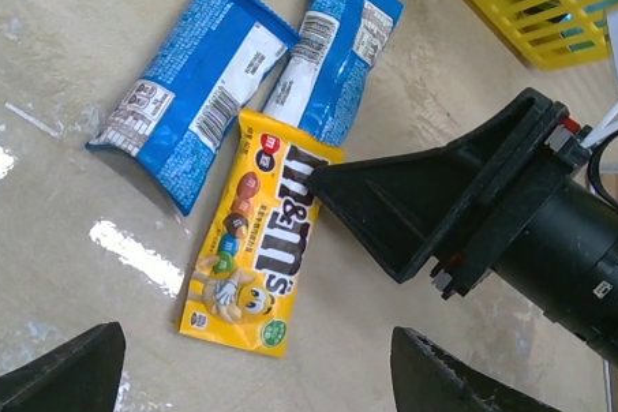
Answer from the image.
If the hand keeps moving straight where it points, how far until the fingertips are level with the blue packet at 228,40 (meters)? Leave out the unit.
0.189
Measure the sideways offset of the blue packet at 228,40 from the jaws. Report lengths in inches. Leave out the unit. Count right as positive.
-0.8
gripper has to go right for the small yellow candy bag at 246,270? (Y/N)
N
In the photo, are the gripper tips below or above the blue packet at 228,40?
below
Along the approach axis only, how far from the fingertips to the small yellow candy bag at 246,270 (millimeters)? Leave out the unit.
100
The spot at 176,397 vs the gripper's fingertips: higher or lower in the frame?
lower
